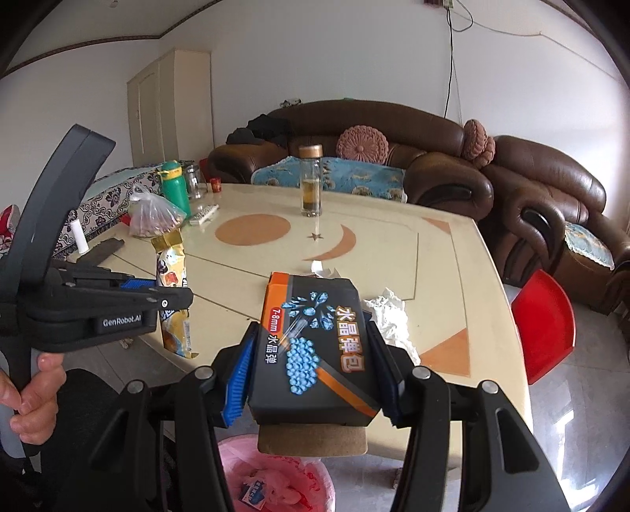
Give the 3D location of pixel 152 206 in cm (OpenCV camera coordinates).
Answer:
(-47.7, -17.7, 59.7)

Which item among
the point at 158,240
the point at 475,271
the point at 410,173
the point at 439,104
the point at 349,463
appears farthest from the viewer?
the point at 439,104

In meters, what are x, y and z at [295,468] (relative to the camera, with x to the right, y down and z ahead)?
(-0.037, 0.445, 0.393)

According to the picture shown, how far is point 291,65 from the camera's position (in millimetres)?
1705

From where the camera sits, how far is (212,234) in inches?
24.07

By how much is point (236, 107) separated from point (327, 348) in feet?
9.411

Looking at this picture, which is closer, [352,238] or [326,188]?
[352,238]

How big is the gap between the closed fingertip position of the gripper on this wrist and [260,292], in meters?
0.300

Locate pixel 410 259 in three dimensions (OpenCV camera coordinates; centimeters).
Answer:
(21.6, -1.4, 50.0)

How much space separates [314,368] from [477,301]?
42.7 centimetres

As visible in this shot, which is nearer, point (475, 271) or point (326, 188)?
point (475, 271)

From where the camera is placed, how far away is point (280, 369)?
0.289 ft

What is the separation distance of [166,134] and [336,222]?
2.620 metres

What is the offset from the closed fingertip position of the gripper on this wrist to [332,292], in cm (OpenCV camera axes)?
(1.0, -2.3, -0.1)

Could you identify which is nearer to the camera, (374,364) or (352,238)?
(374,364)

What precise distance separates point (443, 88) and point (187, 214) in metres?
2.023

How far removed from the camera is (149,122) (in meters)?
2.098

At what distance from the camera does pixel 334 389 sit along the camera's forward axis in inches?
3.24

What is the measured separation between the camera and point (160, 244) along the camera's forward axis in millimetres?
172

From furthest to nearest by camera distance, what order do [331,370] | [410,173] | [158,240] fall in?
[410,173] → [158,240] → [331,370]

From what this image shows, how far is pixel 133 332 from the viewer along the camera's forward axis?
97mm

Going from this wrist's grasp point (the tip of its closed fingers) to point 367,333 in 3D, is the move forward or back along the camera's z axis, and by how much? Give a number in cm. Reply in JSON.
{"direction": "back", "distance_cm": 2.3}

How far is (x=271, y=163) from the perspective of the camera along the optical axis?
163.8 centimetres

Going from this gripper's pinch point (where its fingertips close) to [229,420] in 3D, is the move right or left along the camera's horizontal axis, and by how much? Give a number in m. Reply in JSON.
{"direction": "left", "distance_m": 0.027}

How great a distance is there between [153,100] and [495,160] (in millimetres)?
3497

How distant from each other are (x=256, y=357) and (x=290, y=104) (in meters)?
2.287

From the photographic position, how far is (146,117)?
207.8cm
